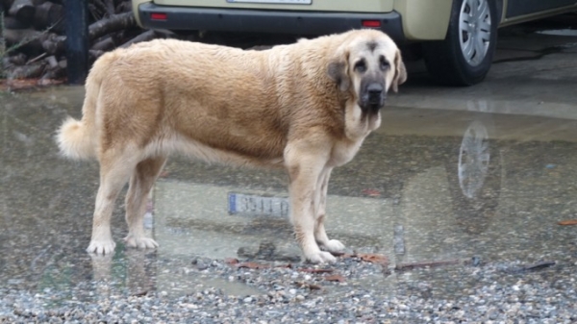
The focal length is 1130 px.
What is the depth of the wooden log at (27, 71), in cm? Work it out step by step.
Opposite edges: (9, 74), (45, 67)
Actual span ≈ 34.9 cm
Apparent span = sqrt((45 - 9)^2 + (74 - 67)^2) = 37 px
Depth = focal length * actual span / apparent span = 1130 * 34.9 / 37 = 1065.9 cm
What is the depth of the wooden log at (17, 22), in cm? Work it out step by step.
Opposite edges: (4, 24), (30, 24)
Actual span ≈ 26.3 cm
Apparent span = 30 - 4 = 26 px
Depth = focal length * actual span / apparent span = 1130 * 26.3 / 26 = 1143.0 cm
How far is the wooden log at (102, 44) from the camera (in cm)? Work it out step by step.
Opposite edges: (90, 49), (113, 39)
Actual span ≈ 23.7 cm
Apparent span = sqrt((113 - 90)^2 + (49 - 39)^2) = 25 px
Depth = focal length * actual span / apparent span = 1130 * 23.7 / 25 = 1071.2 cm
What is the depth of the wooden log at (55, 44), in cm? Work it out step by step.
Opposite edges: (42, 43), (65, 43)
Actual span ≈ 22.9 cm
Apparent span = 65 - 42 = 23 px
Depth = focal length * actual span / apparent span = 1130 * 22.9 / 23 = 1125.1 cm
